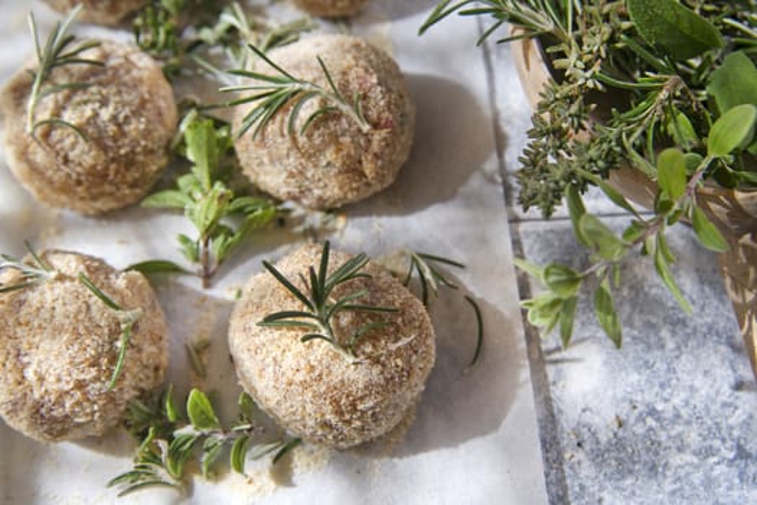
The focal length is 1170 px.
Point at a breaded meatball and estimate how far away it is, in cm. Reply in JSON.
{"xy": [326, 371], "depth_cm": 37.7}
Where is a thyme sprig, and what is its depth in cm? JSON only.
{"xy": [191, 442], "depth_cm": 38.9}
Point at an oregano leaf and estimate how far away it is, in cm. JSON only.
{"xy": [707, 231], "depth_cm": 32.8}
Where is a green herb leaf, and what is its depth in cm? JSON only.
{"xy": [669, 277], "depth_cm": 32.4}
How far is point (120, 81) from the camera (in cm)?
41.7
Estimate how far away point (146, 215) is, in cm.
43.2
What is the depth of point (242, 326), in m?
0.392
